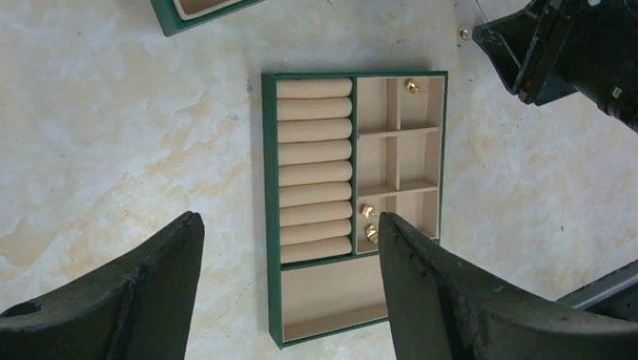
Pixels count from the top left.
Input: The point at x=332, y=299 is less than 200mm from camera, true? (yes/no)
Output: No
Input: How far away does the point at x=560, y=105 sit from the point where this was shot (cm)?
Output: 48
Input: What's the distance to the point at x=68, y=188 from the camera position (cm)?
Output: 29
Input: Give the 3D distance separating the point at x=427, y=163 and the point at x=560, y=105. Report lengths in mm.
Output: 179
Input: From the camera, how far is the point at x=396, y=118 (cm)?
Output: 38
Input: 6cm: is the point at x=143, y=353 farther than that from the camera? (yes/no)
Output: Yes
